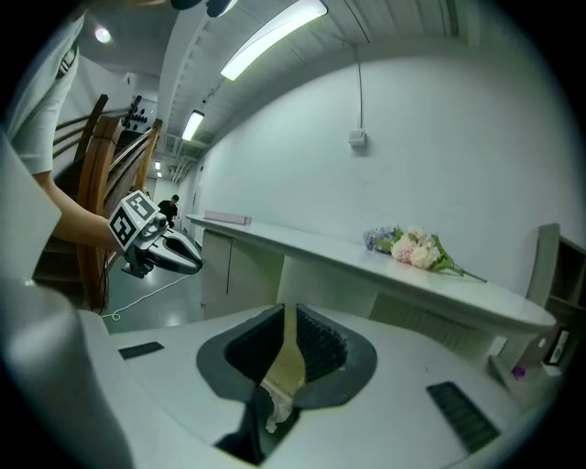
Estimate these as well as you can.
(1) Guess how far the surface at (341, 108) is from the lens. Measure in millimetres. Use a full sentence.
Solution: From the lens, the surface at (341, 108) is about 685 millimeters away.
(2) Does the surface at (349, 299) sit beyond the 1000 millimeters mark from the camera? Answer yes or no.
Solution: no
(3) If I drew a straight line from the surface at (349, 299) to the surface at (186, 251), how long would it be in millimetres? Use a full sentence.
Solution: Taking depth into account, the surface at (349, 299) and the surface at (186, 251) are 717 millimeters apart.
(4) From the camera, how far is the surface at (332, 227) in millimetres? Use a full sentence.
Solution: Along the camera's viewing axis, the surface at (332, 227) is 711 millimeters out.
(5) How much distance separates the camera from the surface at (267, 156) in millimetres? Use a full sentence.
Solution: The surface at (267, 156) appears at a camera distance of 1120 millimeters.
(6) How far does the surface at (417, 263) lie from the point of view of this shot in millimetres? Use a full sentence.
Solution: Relative to the camera, the surface at (417, 263) sits at a depth of 201 millimeters.
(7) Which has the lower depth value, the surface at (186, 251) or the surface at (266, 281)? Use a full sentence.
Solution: Looking at the surface at (186, 251) and the surface at (266, 281), what sits nearer the lens is the surface at (186, 251).
